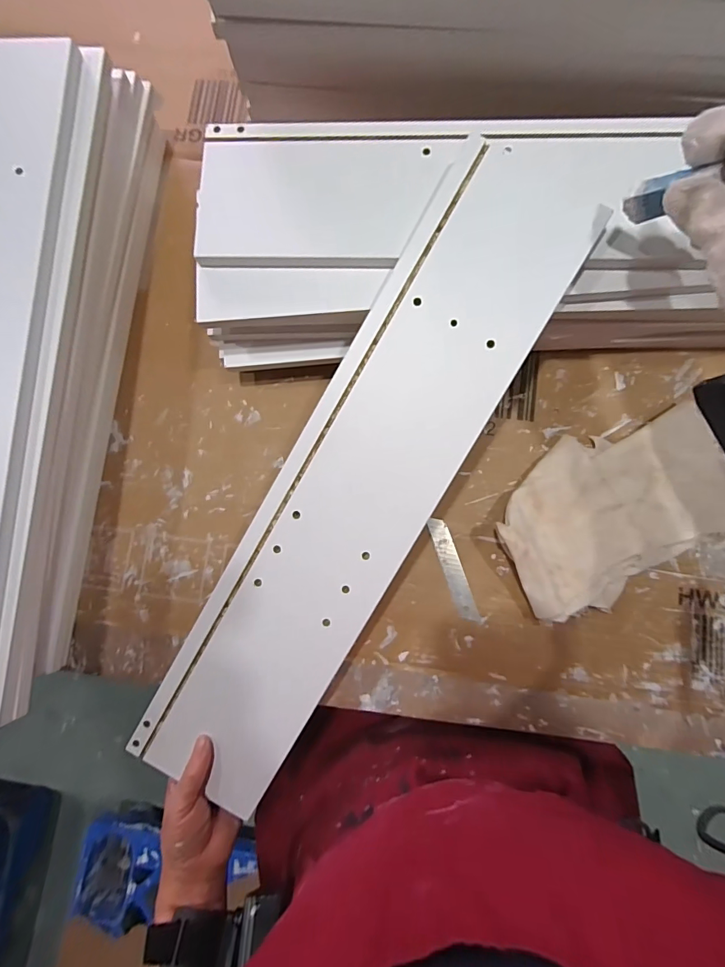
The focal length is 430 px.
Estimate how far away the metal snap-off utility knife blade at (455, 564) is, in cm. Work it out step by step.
Endpoints: (433, 518), (472, 622)
Physical span ≈ 10.3 cm
Span in the image = √((472 - 433)² + (622 - 518)²) = 111 px
Depth = focal length · physical span / span in the image = 430 · 10.3 / 111 = 39.9 cm
